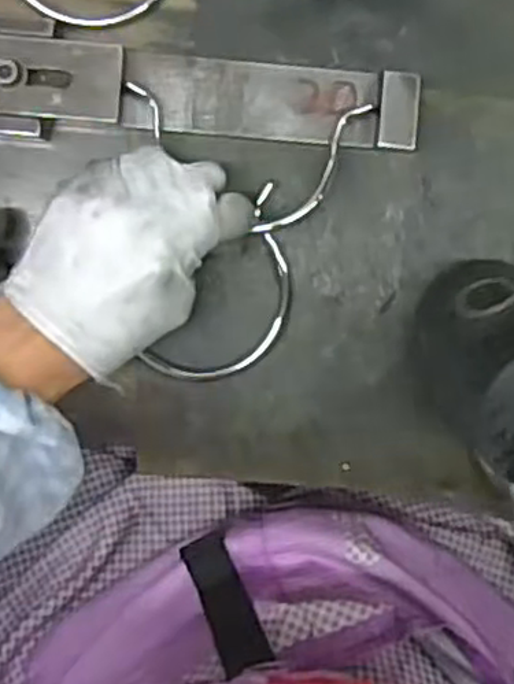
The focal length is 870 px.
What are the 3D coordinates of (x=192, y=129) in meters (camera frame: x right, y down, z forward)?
(-0.033, -0.110, 0.444)

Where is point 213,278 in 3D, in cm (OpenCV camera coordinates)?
(-2.3, -3.4, 46.0)

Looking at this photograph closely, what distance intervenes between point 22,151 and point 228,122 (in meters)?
0.109

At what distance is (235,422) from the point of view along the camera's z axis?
48.0 cm

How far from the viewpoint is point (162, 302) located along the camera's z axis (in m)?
0.398

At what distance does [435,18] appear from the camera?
1.472ft

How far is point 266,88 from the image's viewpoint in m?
0.441

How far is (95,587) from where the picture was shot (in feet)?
1.835

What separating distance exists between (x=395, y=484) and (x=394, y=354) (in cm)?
7.2

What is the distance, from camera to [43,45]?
0.424 m

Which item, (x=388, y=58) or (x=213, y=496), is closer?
(x=388, y=58)

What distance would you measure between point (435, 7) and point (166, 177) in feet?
0.577

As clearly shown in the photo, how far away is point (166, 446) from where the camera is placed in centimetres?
48.4

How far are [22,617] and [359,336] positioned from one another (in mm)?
268

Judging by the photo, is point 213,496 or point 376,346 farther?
point 213,496

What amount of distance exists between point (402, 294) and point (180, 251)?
0.140 meters

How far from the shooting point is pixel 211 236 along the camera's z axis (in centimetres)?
39.5

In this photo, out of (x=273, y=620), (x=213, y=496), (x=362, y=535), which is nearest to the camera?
(x=273, y=620)

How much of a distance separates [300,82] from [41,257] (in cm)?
15.9

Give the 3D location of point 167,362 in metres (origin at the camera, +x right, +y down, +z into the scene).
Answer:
(-0.046, 0.010, 0.459)

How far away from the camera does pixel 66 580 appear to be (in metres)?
0.556

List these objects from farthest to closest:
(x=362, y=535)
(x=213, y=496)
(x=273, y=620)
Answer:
(x=213, y=496), (x=362, y=535), (x=273, y=620)
